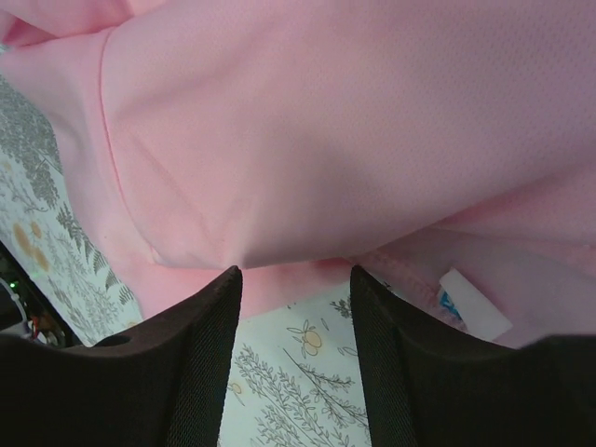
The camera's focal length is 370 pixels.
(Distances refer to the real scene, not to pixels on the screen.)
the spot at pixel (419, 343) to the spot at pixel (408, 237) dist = 6.8 centimeters
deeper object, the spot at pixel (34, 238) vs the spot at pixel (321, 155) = the spot at pixel (34, 238)
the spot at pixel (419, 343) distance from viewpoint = 7.3 centimeters
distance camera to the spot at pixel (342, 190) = 11.8 centimeters
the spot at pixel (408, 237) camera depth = 13.5 centimeters
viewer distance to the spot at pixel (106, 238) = 20.4 centimeters
